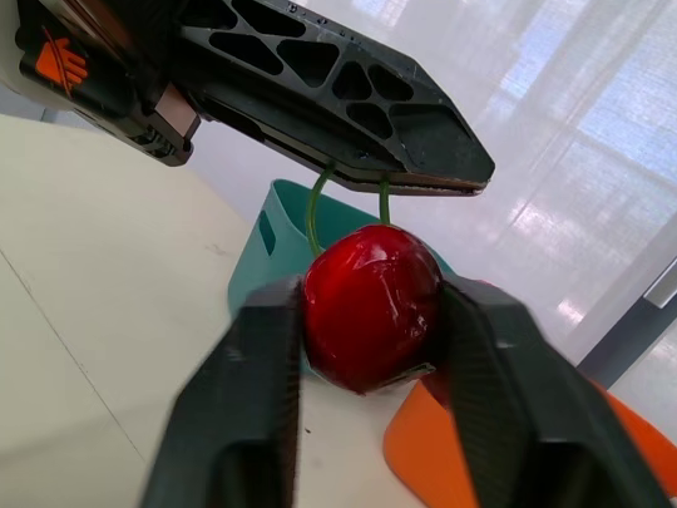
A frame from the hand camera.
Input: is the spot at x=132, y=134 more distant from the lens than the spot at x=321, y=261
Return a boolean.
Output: true
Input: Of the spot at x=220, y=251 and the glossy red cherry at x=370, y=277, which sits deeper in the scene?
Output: spot at x=220, y=251
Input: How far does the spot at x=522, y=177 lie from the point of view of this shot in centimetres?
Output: 70.5
